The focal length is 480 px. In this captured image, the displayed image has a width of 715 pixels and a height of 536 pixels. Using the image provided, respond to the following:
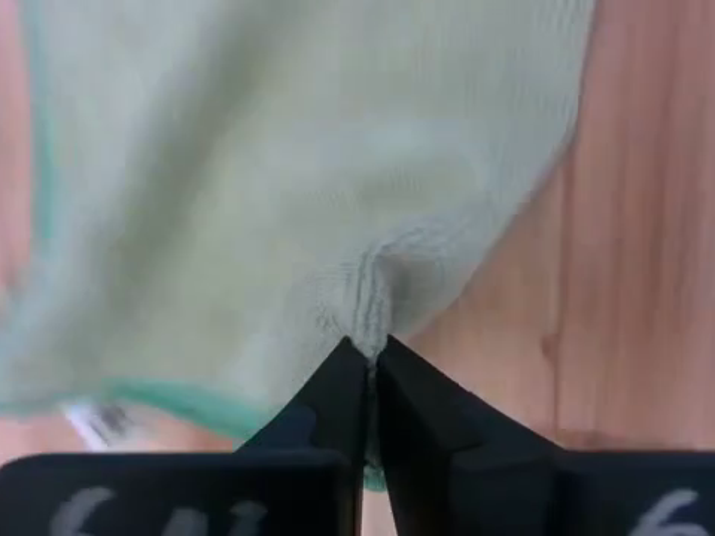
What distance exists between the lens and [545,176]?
0.13 metres

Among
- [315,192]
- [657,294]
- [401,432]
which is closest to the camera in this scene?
[401,432]

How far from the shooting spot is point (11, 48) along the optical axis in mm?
188

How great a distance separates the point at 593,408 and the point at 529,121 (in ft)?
0.27

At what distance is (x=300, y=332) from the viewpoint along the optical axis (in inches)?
6.24

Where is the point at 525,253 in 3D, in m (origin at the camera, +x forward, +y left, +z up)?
(0.138, -0.046, 0.004)

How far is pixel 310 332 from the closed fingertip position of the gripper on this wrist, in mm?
50

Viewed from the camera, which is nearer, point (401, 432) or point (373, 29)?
point (401, 432)

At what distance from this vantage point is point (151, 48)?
0.16m

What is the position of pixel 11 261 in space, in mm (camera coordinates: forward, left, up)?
(208, 159, 3)

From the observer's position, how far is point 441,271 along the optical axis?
0.465ft

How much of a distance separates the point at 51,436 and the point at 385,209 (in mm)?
194

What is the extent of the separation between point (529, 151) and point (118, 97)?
0.14 meters

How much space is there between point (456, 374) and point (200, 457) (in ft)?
0.41

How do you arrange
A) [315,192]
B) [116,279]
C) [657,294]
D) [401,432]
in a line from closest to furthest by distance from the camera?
[401,432] < [657,294] < [315,192] < [116,279]

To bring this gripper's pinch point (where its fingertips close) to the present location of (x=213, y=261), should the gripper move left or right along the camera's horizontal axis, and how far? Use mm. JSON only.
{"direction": "left", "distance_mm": 52}

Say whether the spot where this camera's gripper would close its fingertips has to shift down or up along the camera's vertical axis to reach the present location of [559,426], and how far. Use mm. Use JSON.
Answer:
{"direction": "down", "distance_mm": 25}

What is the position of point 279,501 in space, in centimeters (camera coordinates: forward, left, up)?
(3.5, 0.6, -1.7)

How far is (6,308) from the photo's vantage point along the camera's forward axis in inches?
8.17

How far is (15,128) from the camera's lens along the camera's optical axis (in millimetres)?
194

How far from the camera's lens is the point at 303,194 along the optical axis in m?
0.15

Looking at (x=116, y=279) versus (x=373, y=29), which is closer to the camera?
(x=373, y=29)

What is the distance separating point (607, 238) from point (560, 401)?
4.7cm

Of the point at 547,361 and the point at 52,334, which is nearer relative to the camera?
the point at 547,361

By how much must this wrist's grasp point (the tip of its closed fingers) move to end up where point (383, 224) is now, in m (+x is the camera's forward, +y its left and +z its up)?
(0.035, -0.006, 0.033)

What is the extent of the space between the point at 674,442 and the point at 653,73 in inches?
3.74

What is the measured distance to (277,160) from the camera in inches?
6.01
